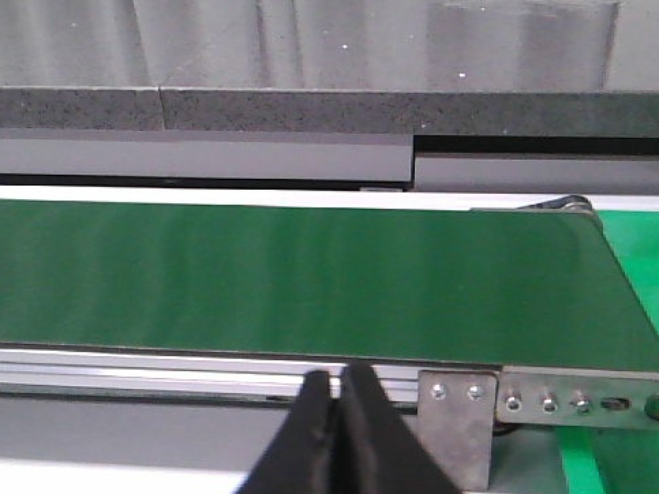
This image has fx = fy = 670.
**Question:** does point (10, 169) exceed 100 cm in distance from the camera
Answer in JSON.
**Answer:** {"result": false}

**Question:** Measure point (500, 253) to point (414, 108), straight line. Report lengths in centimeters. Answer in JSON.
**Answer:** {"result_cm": 23.1}

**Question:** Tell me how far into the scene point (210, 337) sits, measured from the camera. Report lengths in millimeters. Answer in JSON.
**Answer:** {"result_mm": 316}

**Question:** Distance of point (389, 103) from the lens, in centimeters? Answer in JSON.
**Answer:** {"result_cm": 57.4}

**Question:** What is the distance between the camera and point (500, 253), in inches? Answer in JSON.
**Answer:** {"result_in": 15.0}

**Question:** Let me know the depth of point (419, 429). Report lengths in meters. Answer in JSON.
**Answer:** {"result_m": 0.311}

